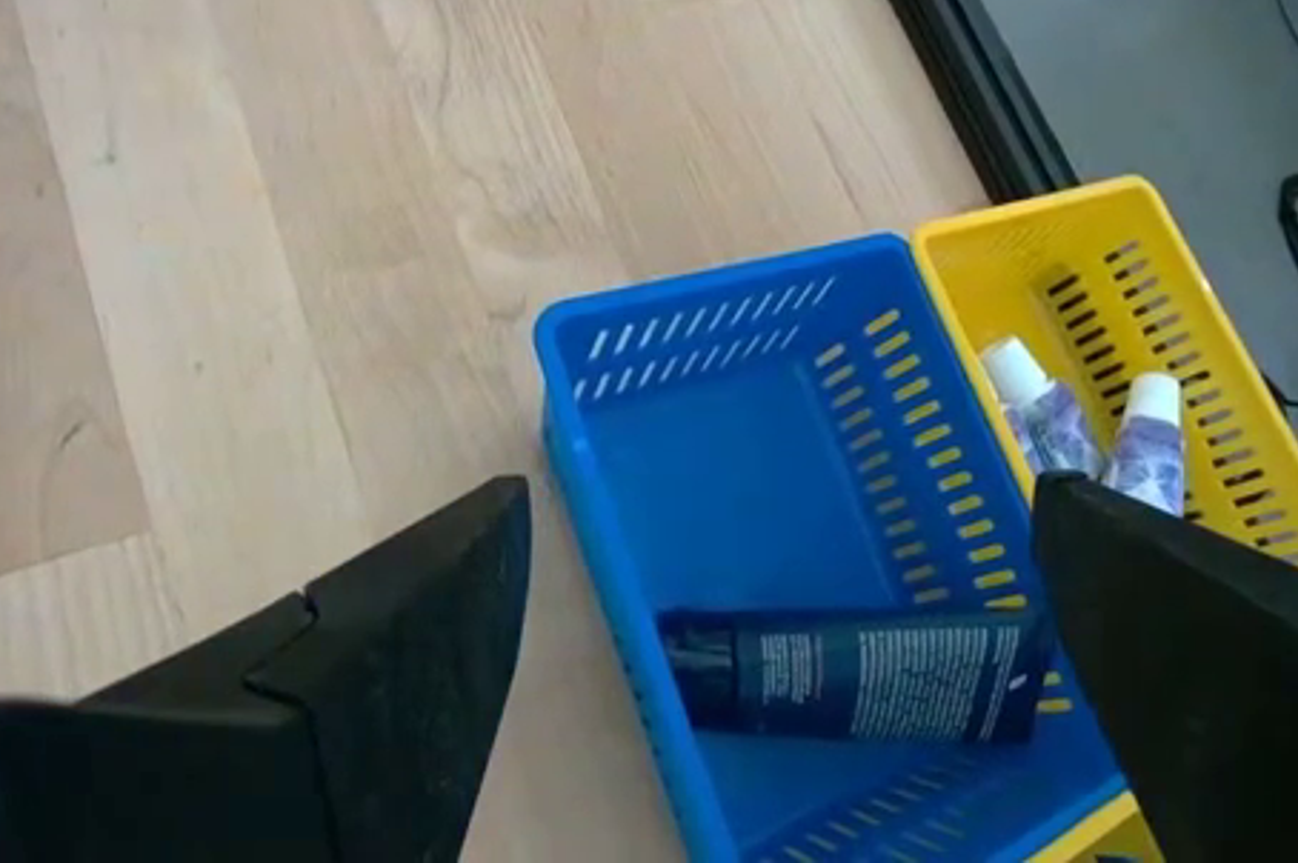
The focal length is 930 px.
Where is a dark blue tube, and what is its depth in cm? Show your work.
Location: (859, 672)
Opposite edges: (856, 612), (856, 738)
Apparent size = 738 - 612 = 126 px
Actual size ≈ 3.1 cm
Distance from the camera = focal length * actual size / apparent size = 930 * 3.1 / 126 = 22.9 cm
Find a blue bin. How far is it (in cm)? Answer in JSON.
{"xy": [756, 492], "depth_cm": 27.2}
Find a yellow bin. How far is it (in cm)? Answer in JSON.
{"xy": [1202, 350], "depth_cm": 30.0}
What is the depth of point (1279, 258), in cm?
181.3
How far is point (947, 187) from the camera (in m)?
0.350
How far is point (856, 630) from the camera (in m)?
0.224
